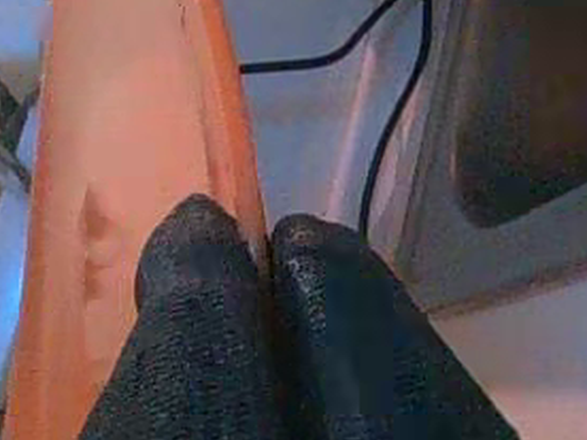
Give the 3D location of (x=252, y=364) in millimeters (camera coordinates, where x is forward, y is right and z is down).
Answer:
(69, -3, 11)

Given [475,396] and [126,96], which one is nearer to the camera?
[475,396]

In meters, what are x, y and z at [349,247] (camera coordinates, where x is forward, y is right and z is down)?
(0.086, 0.005, 0.003)

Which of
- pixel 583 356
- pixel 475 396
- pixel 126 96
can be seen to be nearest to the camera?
pixel 475 396

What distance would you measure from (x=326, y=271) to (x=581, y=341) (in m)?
0.187

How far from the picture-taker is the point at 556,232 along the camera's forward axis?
0.926 ft

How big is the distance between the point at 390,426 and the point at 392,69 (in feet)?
1.760

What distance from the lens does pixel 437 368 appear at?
7.1 centimetres

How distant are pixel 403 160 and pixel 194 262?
0.488 metres

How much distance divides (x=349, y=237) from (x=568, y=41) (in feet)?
1.477

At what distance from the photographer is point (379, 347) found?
7.2 cm

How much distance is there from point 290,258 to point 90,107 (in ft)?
0.507

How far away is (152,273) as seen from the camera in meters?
0.087

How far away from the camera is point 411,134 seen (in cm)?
56.5

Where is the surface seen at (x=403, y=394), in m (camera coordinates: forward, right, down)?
(0.068, 0.008, 0.013)

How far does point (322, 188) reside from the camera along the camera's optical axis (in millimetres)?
580

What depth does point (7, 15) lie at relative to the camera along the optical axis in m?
0.538

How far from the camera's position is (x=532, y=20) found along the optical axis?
0.504m

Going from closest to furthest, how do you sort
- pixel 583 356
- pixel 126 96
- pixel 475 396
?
pixel 475 396, pixel 126 96, pixel 583 356

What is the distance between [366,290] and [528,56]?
1.469 ft

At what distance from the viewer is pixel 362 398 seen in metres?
0.067
